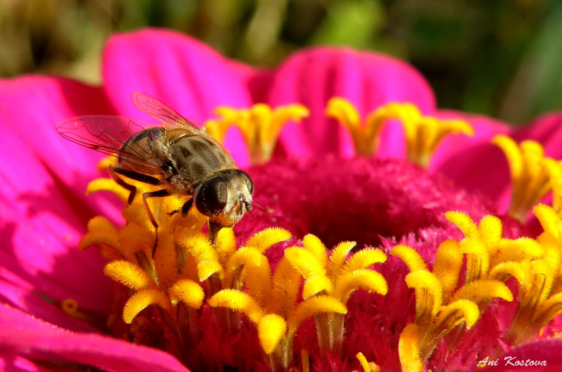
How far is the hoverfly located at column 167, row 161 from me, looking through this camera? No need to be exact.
55 mm.
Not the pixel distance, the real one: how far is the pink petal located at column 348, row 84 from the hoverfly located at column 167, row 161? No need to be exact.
26 mm.
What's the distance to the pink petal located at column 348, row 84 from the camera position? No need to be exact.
77 mm.
